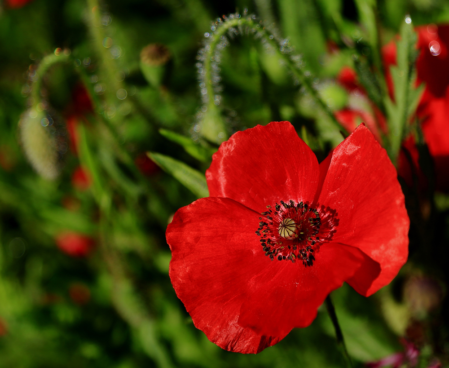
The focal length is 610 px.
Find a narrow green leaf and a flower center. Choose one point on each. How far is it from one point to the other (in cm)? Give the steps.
Narrow green leaf: at (402, 88), depth ≈ 17.7 cm
Flower center: at (291, 232), depth ≈ 16.1 cm
Offset in the image plane ≈ 5.2 cm
Depth offset = 17.7 - 16.1 = 1.6 cm
Total distance = √(offset in the image plane² + depth offset²) = √(5.2² + 1.6²) = 5.4 cm
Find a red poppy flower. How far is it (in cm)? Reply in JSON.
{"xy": [284, 234], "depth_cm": 16.1}
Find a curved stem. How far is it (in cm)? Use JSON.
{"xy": [266, 39], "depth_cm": 16.9}
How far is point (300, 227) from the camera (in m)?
0.17
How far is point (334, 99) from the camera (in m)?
0.22
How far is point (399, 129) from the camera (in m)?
0.18
